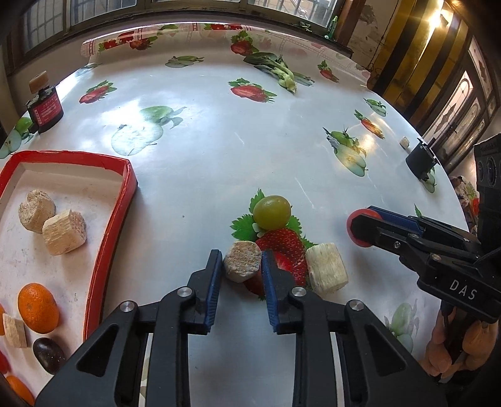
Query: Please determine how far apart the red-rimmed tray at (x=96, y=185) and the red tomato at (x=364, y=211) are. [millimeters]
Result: 224 mm
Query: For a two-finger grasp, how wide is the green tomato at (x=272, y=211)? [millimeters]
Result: 28 mm
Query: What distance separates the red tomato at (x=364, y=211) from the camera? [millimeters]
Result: 127 mm
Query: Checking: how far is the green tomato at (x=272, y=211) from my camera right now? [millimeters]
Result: 134 mm
